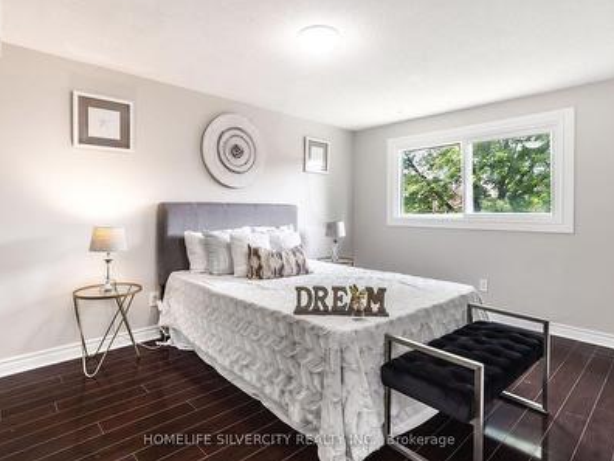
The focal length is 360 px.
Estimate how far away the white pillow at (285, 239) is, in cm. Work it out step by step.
Endpoints: (269, 239), (300, 238)
Physical size ~ 31.8 cm
Apparent size = sqrt((300 - 269)**2 + (239 - 238)**2) = 31 px
Depth = focal length * physical size / apparent size = 360 * 31.8 / 31 = 369.3 cm
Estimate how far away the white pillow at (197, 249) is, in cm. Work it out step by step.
Endpoints: (193, 230), (199, 272)
Physical size ~ 38.8 cm
Apparent size = sqrt((199 - 193)**2 + (272 - 230)**2) = 42 px
Depth = focal length * physical size / apparent size = 360 * 38.8 / 42 = 332.6 cm
